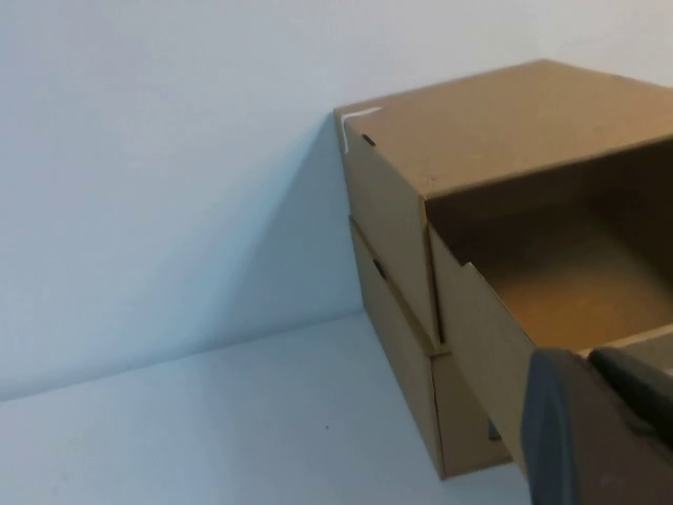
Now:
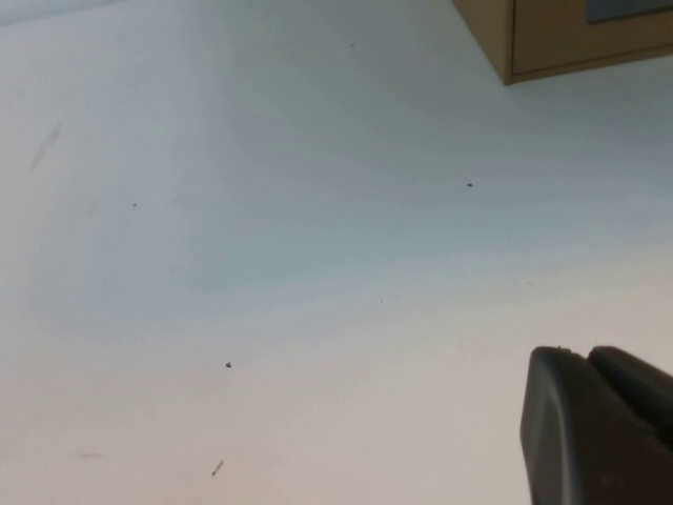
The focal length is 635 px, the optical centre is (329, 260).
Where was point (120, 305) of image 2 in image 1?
out of view
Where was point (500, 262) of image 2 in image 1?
out of view
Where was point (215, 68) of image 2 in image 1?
[217, 474]
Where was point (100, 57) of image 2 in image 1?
[125, 457]
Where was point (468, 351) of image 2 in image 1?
out of view
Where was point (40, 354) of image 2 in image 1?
out of view
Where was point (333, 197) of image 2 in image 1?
out of view
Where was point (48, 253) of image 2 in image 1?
out of view
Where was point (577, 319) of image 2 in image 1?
out of view
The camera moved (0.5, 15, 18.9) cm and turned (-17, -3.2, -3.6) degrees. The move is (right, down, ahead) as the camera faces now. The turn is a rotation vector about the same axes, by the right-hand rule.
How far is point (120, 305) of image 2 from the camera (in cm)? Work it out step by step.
In image 1: out of view, so can't triangulate
Depth by eye ≈ 29.8 cm
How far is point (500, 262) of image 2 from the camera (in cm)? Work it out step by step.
In image 1: out of view, so can't triangulate
Depth by eye ≈ 28.1 cm
